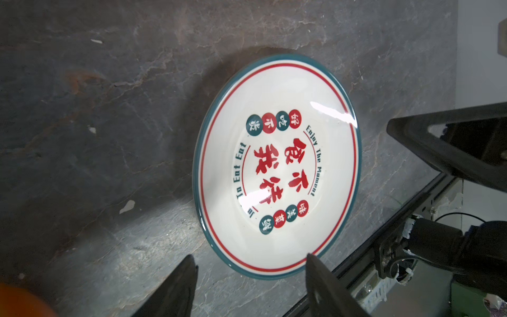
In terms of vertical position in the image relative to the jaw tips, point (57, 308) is further down.
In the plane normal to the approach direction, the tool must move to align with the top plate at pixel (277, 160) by 1.1 inches right and 0.3 inches up.
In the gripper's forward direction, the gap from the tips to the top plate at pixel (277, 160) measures 4.0 inches.
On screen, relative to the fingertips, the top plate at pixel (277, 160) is higher.
